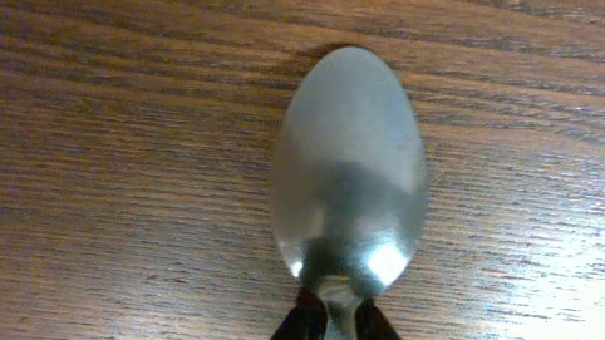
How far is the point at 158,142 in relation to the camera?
8.5 cm

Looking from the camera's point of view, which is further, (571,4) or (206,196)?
(206,196)

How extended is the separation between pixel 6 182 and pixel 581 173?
0.120 meters

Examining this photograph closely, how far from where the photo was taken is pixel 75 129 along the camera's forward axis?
0.086m

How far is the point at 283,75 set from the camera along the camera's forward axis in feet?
0.256

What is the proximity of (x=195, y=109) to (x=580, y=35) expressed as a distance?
7.3 cm

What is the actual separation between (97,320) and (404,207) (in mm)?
80

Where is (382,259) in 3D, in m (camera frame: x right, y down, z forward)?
(0.017, 0.018, 0.083)

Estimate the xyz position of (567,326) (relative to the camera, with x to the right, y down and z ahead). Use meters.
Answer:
(0.064, 0.038, 0.091)

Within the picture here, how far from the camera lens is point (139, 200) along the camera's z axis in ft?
0.296

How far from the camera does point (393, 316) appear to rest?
0.094 metres

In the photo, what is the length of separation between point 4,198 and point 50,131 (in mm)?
21

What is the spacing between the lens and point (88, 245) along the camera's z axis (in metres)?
0.096

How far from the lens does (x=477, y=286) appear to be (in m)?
0.089

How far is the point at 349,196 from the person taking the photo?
0.257 feet

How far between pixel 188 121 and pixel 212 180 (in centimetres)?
1.3

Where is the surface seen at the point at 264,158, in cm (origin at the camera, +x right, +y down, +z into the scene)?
(-0.8, -0.2, 8.4)

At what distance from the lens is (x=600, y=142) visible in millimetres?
75

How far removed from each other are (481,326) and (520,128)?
4.9cm
